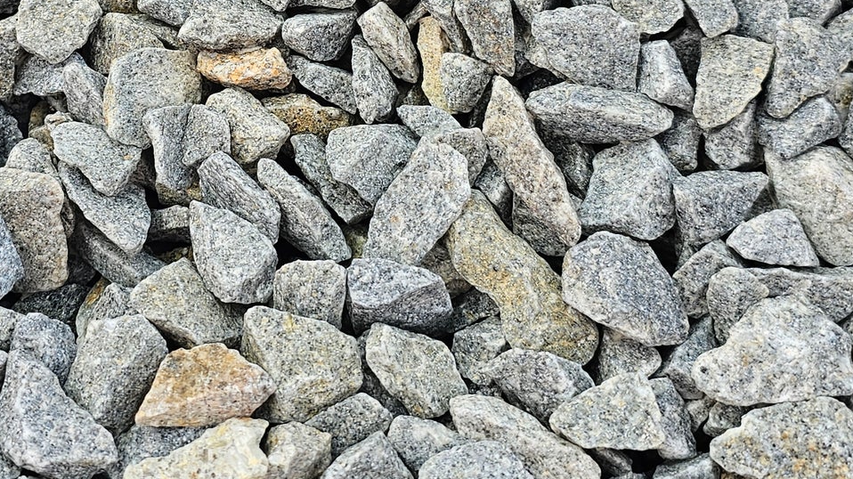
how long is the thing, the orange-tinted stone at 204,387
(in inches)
0.8 inches
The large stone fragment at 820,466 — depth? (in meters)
0.284 meters
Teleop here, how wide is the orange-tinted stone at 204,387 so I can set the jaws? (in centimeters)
1.3 centimeters
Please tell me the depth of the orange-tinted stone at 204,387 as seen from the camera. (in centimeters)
29.5 centimeters
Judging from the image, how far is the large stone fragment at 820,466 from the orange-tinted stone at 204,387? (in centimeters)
9.6 centimeters
